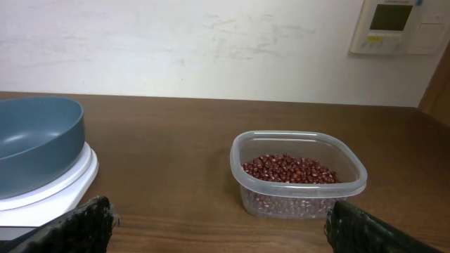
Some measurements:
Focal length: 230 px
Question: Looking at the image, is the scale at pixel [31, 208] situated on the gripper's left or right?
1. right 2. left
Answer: 2. left

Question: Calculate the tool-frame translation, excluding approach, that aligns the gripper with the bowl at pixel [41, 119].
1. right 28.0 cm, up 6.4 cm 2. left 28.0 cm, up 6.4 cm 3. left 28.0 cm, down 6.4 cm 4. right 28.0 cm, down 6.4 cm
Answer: 3. left 28.0 cm, down 6.4 cm

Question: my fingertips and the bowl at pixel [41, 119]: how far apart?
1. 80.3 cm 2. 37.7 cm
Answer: 2. 37.7 cm

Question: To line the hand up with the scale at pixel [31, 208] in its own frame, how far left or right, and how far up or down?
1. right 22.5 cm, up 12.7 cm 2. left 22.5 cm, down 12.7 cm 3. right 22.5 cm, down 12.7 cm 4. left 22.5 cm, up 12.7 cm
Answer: 2. left 22.5 cm, down 12.7 cm

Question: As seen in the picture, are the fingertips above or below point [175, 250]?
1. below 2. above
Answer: 2. above

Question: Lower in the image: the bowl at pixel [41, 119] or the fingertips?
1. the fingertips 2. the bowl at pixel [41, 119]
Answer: 1. the fingertips

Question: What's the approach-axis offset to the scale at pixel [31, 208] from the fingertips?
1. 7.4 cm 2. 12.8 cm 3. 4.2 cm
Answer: 2. 12.8 cm

